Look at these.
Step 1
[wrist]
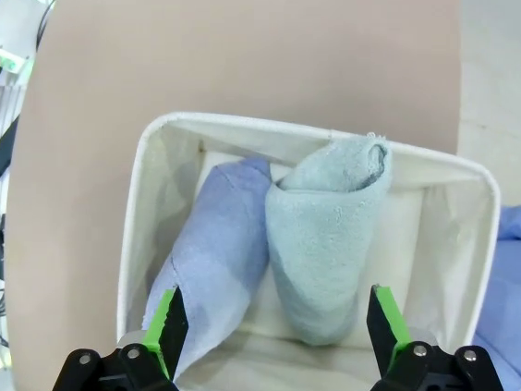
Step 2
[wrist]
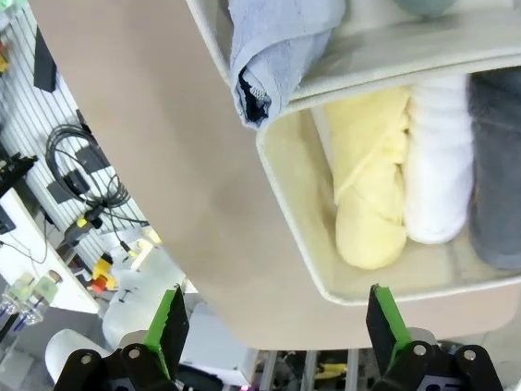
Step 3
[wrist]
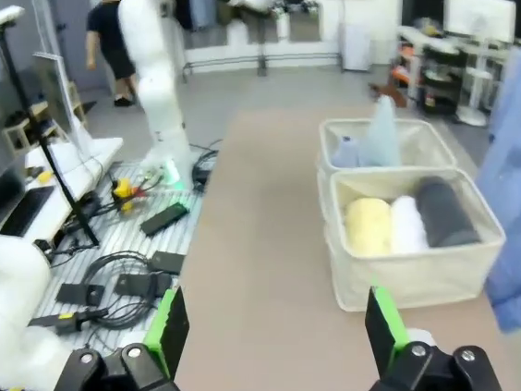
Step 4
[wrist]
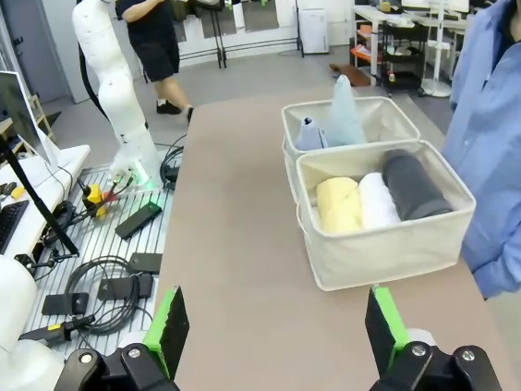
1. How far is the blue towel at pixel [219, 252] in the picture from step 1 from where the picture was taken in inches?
10.5
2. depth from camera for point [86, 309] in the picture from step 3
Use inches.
28.7
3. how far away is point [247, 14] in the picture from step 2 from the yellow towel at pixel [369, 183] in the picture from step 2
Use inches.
7.8
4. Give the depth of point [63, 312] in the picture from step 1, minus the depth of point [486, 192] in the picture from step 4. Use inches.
-7.8
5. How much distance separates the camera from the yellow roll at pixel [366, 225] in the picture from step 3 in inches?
23.0
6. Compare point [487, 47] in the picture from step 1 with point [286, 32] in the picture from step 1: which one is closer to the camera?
point [286, 32] in the picture from step 1
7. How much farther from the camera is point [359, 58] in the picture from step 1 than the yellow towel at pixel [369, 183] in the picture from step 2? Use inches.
2.0
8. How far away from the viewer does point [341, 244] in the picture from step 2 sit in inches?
14.2
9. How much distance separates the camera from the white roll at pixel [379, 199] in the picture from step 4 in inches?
23.5
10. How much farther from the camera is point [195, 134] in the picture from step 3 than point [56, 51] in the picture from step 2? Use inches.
101.8
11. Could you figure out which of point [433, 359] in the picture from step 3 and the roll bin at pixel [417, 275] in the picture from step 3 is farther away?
roll bin at pixel [417, 275] in the picture from step 3
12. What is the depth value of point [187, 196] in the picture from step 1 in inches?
13.7
